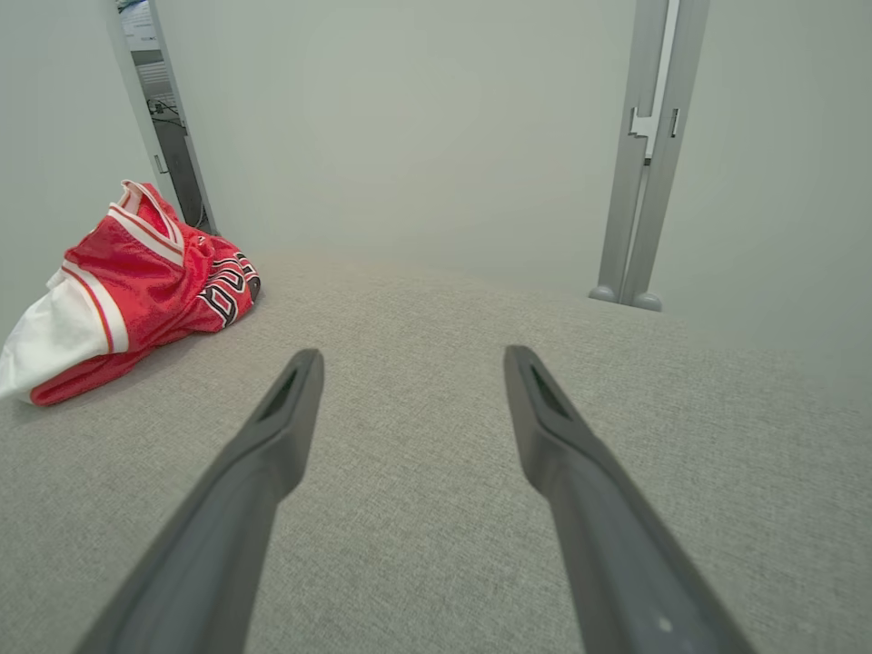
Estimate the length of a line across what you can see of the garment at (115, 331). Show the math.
Physical size ≈ 21.2 cm
Edge pixels: (57, 402), (199, 230)
Size in the image = √((199 − 57)² + (402 − 230)²) = 223 px
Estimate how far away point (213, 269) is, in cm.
44.7
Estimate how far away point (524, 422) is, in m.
0.09
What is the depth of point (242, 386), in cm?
33.8
